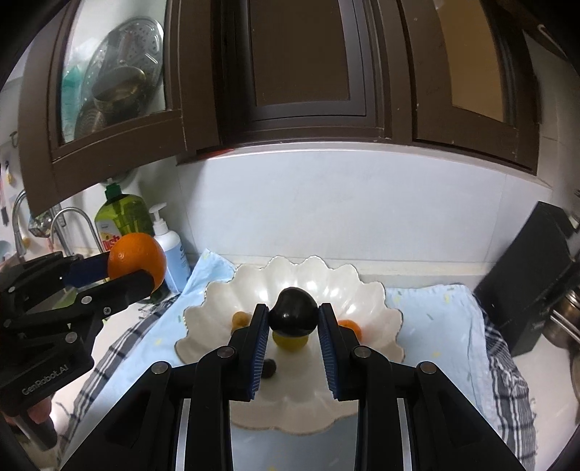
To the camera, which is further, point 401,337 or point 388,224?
point 388,224

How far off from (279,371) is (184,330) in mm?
183

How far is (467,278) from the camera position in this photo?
0.338 meters

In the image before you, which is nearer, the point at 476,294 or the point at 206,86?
the point at 206,86

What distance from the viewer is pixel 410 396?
2.41 inches

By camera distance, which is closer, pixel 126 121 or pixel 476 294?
pixel 126 121

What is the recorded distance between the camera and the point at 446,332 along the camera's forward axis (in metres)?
0.274

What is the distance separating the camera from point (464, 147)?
0.962 feet

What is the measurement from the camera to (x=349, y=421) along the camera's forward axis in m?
0.194

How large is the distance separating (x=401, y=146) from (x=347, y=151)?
105 mm

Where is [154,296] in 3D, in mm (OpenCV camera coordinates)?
(-284, 97, 388)

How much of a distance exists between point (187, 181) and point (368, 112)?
374mm

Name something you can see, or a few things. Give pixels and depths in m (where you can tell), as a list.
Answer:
- light blue cloth [442, 326]: 0.284 m
- green fruit [290, 342]
- bowl [373, 311]: 0.290 m
- black knife block [533, 275]
- dark plum [294, 317]: 0.114 m

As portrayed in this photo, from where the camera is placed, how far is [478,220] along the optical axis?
0.296 m

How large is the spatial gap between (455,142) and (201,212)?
0.493 m

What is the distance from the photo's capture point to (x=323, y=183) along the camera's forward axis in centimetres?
32.4

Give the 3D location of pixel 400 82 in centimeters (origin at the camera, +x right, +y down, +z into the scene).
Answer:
(18.1, -28.2, 26.7)

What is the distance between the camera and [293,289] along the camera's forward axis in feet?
0.413
